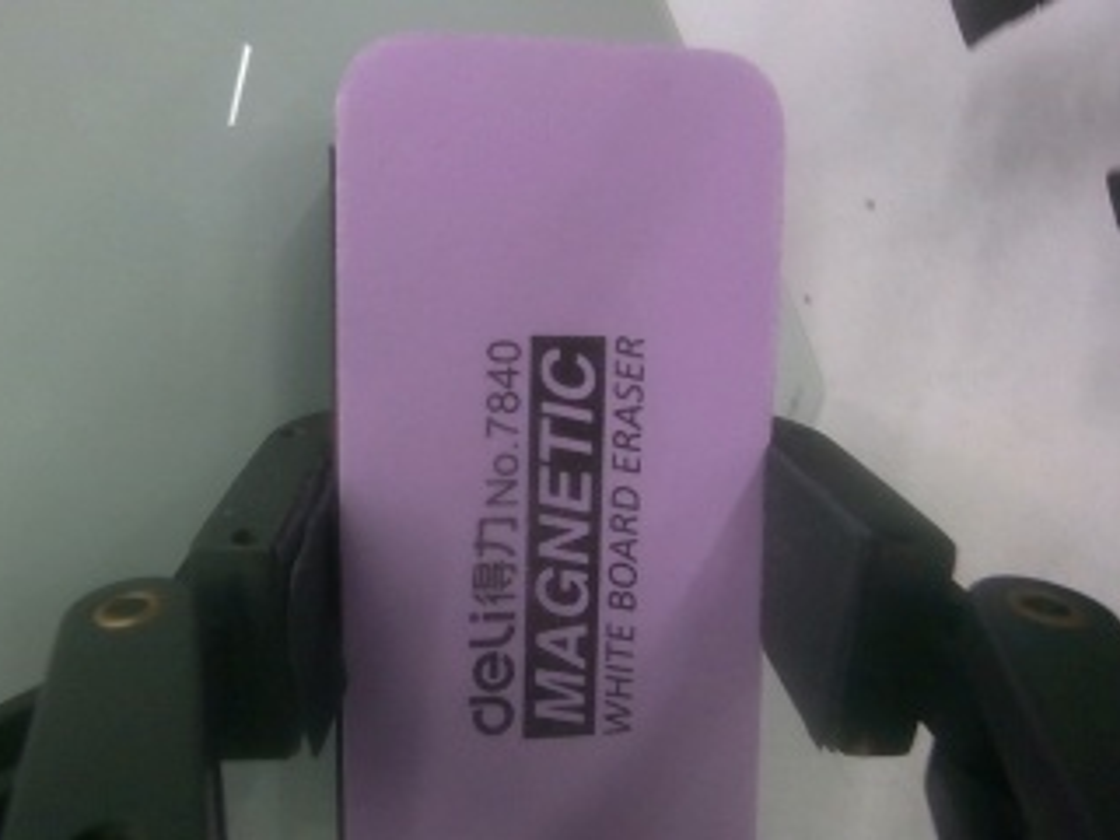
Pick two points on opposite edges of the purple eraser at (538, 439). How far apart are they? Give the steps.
True size ≈ 4.6 cm
Edges: (341, 439), (764, 439)
Size in the image = 764 - 341 = 423 px
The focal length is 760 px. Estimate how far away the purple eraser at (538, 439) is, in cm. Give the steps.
Distance = focal length * true size / size in the image = 760 * 4.6 / 423 = 8.3 cm
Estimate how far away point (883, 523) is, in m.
0.069
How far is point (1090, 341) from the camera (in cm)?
21.6
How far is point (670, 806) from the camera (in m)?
0.084
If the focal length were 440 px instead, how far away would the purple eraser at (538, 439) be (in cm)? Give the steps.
Distance = focal length * true size / size in the image = 440 * 4.6 / 423 = 4.8 cm
